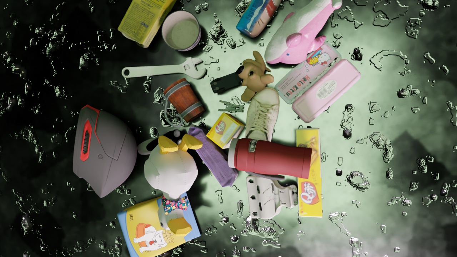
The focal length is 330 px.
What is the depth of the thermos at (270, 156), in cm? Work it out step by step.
Edges: (228, 152), (310, 163)
Actual size parallel to the image plane ≈ 21.0 cm
Apparent size = sqrt((310 - 228)^2 + (163 - 152)^2) = 83 px
Depth = focal length * actual size / apparent size = 330 * 21.0 / 83 = 83.5 cm
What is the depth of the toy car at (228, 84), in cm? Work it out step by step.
Edges: (212, 90), (241, 78)
Actual size parallel to the image plane ≈ 9.1 cm
Apparent size = sqrt((241 - 212)^2 + (90 - 78)^2) = 31 px
Depth = focal length * actual size / apparent size = 330 * 9.1 / 31 = 96.9 cm
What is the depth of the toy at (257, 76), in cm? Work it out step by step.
Edges: (241, 100), (272, 75)
Actual size parallel to the image plane ≈ 11.0 cm
Apparent size = sqrt((272 - 241)^2 + (100 - 75)^2) = 40 px
Depth = focal length * actual size / apparent size = 330 * 11.0 / 40 = 90.8 cm
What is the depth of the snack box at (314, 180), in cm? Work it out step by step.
Edges: (308, 128), (311, 217)
Actual size parallel to the image plane ≈ 24.2 cm
Apparent size = sqrt((311 - 308)^2 + (217 - 128)^2) = 89 px
Depth = focal length * actual size / apparent size = 330 * 24.2 / 89 = 89.7 cm
